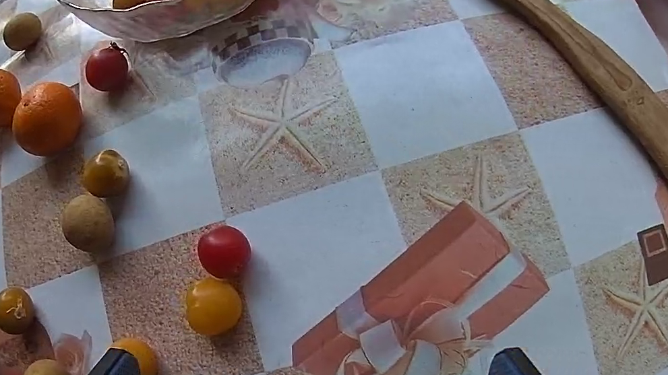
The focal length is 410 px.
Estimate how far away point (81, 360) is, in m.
0.163
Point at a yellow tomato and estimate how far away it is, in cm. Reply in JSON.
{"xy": [212, 302], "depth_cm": 14.5}
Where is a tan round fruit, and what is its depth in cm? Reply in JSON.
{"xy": [85, 217], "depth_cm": 15.3}
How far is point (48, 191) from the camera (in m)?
0.182
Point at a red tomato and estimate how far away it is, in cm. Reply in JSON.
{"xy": [223, 250], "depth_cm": 14.9}
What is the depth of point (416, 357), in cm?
14.9
